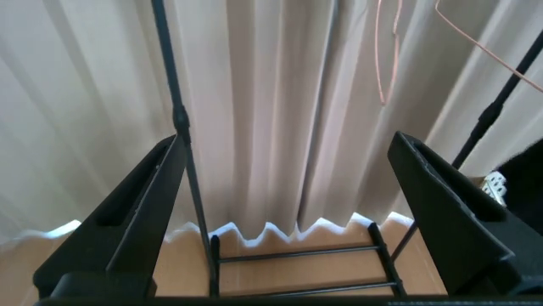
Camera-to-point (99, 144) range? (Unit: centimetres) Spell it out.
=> ninety-four centimetres
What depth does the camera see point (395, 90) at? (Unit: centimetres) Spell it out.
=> eighty-three centimetres
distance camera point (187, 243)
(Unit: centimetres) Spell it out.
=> one hundred thirty centimetres
